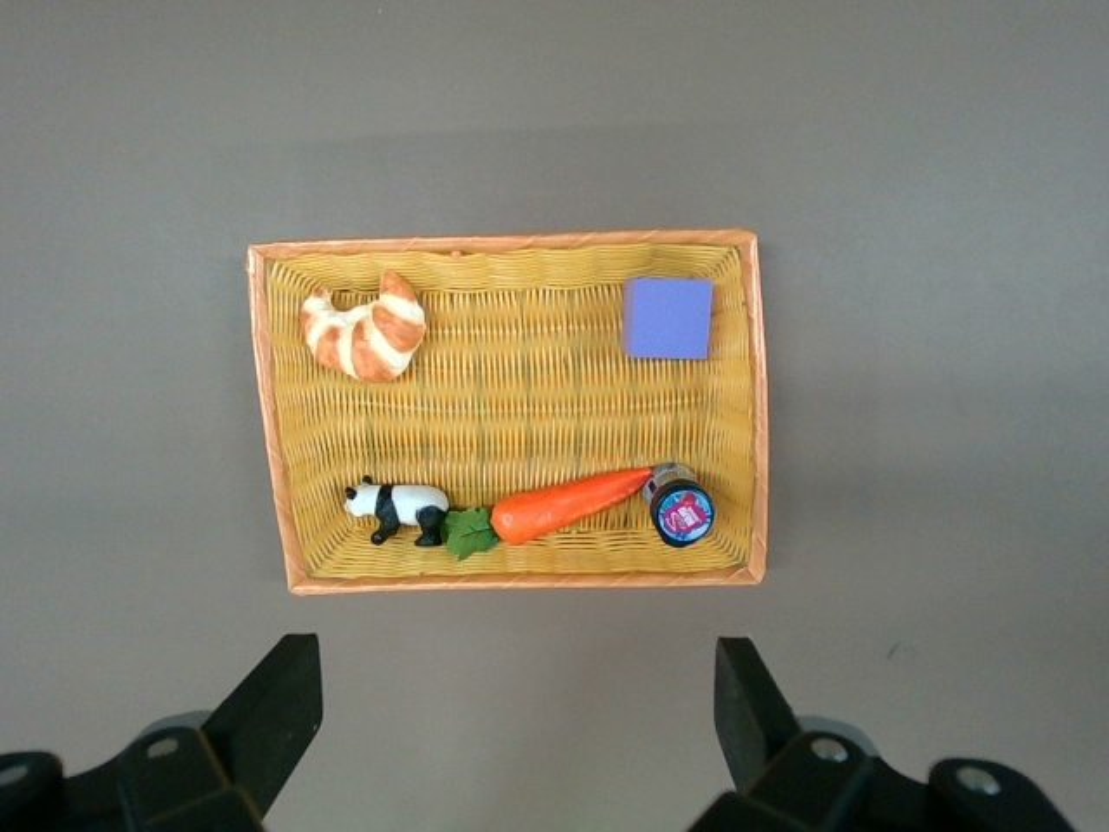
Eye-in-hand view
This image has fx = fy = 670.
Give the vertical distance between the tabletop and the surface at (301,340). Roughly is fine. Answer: Approx. 28 millimeters.
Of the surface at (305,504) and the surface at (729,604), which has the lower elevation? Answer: The surface at (729,604).
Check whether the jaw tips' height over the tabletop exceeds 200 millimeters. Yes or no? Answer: Yes.
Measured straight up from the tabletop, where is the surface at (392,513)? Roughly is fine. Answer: Approx. 32 millimeters.
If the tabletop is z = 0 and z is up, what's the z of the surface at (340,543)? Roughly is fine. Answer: Approx. 21 millimeters.
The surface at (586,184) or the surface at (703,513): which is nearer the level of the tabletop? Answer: The surface at (586,184).
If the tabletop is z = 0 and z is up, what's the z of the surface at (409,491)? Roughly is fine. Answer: Approx. 27 millimeters.
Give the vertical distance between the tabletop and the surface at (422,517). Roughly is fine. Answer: Approx. 36 millimeters.
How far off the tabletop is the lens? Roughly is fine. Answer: Approx. 589 millimeters.
